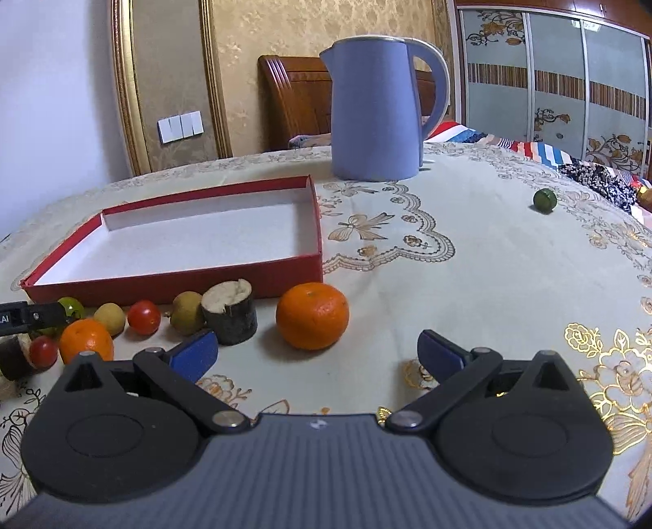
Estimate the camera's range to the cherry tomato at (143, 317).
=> 191 mm
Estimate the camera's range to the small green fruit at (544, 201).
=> 316 mm
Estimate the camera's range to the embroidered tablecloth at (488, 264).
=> 235 mm
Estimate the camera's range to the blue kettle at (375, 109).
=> 409 mm
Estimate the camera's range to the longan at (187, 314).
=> 187 mm
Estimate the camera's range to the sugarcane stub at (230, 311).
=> 175 mm
